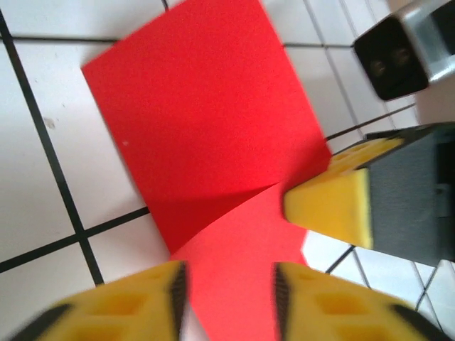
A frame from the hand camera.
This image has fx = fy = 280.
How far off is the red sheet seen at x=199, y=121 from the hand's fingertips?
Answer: Roughly 78 mm.
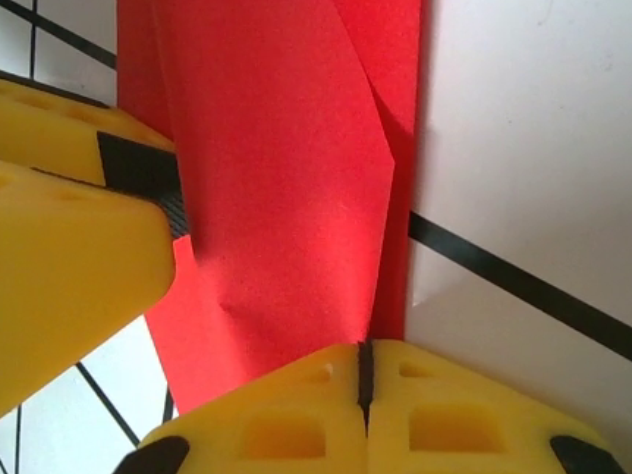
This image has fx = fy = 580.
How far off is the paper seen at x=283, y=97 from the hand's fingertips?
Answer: Roughly 48 mm.
